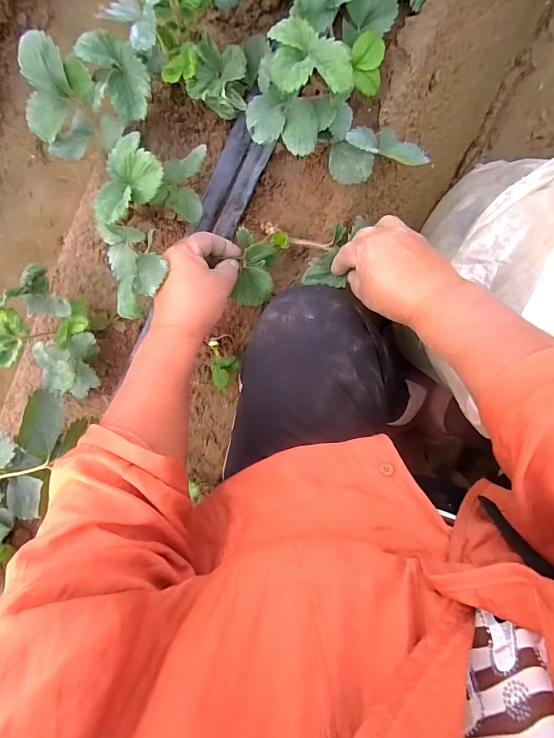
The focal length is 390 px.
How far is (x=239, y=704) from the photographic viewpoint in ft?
0.52

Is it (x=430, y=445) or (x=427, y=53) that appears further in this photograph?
(x=430, y=445)

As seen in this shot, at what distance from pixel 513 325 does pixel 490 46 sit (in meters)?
0.46

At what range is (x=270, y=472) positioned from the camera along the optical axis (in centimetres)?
35.0

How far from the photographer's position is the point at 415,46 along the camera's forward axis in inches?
16.47

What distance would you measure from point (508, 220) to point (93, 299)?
48.6 centimetres

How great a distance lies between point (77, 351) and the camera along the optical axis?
1.444 ft

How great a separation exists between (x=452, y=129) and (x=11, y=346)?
0.62 m

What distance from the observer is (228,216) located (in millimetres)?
458

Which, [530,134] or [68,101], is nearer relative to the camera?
[68,101]

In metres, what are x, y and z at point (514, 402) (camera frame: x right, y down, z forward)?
(0.157, 0.022, 0.255)

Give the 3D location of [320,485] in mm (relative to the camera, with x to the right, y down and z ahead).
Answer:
(37, 100, 331)

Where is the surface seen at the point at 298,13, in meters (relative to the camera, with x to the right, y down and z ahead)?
(0.019, -0.314, 0.341)

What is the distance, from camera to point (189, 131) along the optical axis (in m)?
0.46

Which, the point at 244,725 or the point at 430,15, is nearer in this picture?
the point at 244,725

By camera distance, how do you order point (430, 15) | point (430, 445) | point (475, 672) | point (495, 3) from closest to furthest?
point (475, 672)
point (430, 15)
point (495, 3)
point (430, 445)

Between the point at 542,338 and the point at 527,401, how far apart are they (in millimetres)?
56

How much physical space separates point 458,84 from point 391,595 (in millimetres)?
585

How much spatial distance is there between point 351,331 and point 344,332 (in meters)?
0.01

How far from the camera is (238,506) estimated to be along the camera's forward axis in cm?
34.2

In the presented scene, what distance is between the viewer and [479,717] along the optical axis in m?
0.16

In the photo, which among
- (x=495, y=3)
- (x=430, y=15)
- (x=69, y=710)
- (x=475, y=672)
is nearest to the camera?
(x=69, y=710)

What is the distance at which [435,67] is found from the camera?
44.3 centimetres
